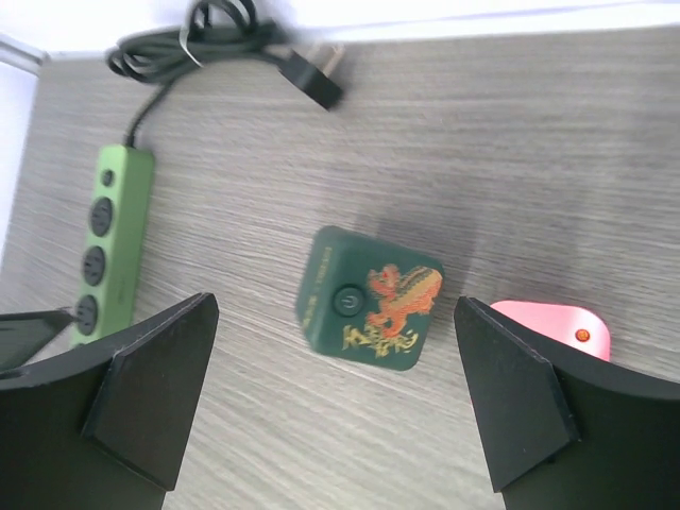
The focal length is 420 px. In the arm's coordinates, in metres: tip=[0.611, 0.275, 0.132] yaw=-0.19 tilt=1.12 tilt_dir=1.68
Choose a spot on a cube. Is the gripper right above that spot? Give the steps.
Cube: pixel (369, 301)
Going straight down, the gripper lands at: (382, 308)
Offset right in the image ≈ -0.005 m
Offset up in the image ≈ 0.003 m
Image right, in the arm's axes = (cos(yaw), sin(yaw)) = (cos(-0.19), sin(-0.19)) = (0.982, -0.189)
Image up, in the arm's axes = (-sin(yaw), cos(yaw)) = (0.189, 0.982)
Move = offset right · image right + offset up · image up = -0.005 · (0.982, -0.189) + 0.003 · (0.189, 0.982) = (-0.004, 0.004) m
New position = tip + move = (0.611, 0.275) + (-0.004, 0.004) = (0.607, 0.279) m
Distance to move = √((-0.004)² + 0.004²) = 0.006 m
Lined up (within 0.02 m)? 0.006 < 0.02, so yes
